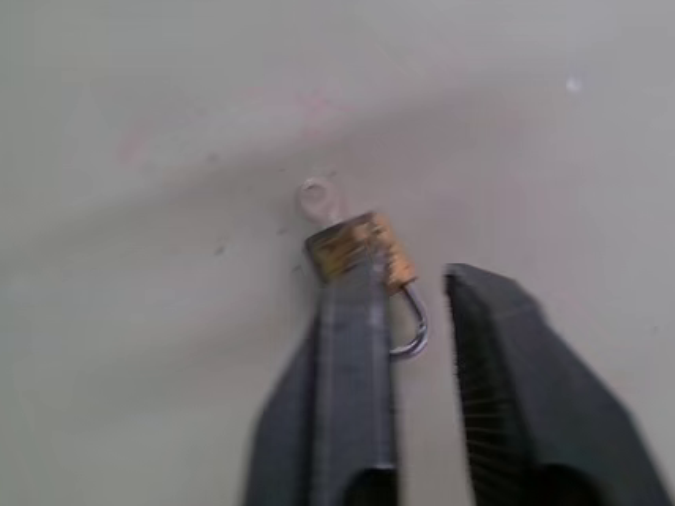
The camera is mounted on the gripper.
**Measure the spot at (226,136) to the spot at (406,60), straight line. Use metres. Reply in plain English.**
It's about 0.068m.

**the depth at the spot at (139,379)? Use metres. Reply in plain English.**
About 0.149m.

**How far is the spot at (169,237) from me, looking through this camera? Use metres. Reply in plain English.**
The spot at (169,237) sits about 0.169m away.

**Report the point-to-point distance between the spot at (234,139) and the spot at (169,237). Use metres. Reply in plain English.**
Estimated: 0.037m.

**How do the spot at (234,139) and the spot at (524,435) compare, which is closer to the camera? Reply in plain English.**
The nearer one is the spot at (524,435).

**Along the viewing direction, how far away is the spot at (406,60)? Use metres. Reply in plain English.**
I'd say 0.210m.

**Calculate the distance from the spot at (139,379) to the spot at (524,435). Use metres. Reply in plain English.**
Close to 0.109m.

